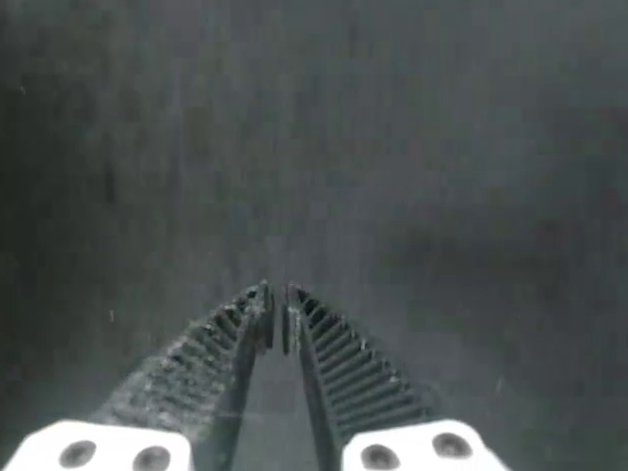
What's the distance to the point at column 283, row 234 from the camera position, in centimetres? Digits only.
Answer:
20.6
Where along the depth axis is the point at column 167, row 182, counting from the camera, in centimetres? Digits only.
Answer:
20.4
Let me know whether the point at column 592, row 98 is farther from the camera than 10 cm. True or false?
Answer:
true
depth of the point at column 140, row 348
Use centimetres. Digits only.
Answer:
20.3
